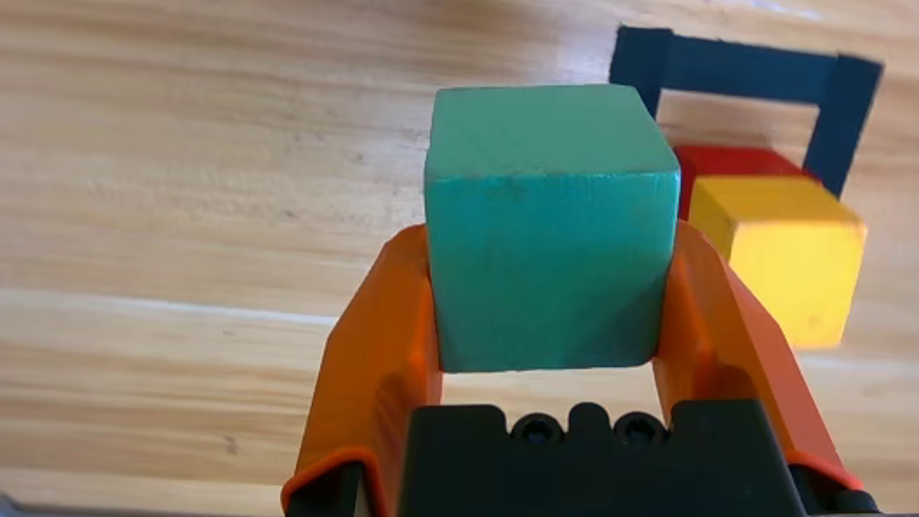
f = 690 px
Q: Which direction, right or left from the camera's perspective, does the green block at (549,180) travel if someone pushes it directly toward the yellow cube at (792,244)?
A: Right.
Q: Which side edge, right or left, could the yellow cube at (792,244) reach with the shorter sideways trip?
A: Right.
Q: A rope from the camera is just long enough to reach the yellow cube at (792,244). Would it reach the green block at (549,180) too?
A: Yes.
